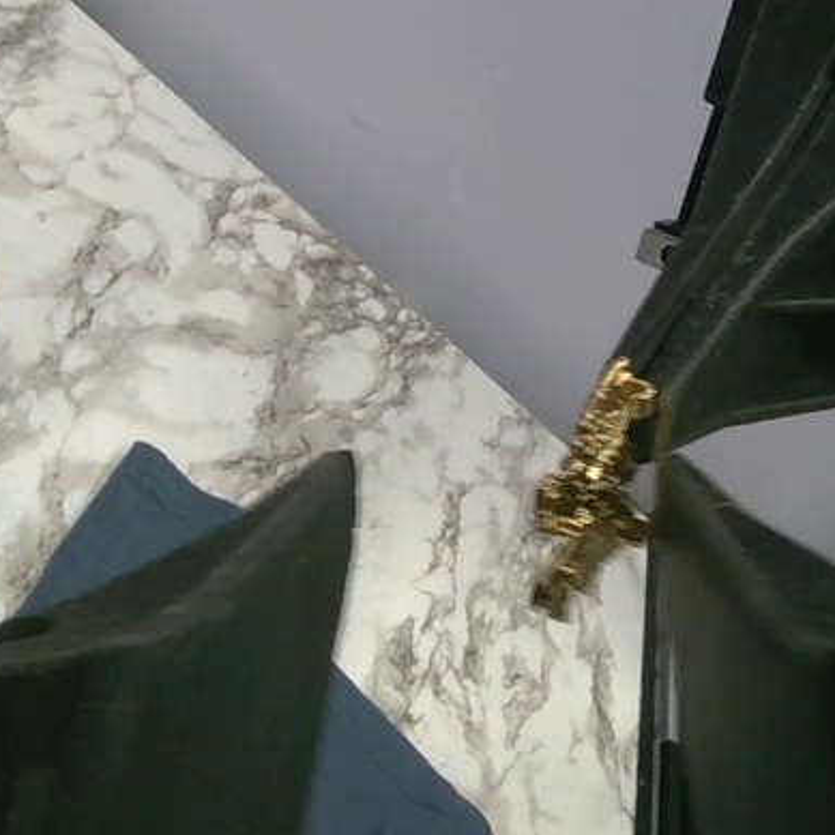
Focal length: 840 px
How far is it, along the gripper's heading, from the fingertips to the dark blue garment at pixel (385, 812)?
1.8 centimeters
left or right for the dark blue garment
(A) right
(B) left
B
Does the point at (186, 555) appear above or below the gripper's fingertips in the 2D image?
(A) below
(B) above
A
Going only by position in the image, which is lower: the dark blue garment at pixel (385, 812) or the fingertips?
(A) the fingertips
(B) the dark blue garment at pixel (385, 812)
B
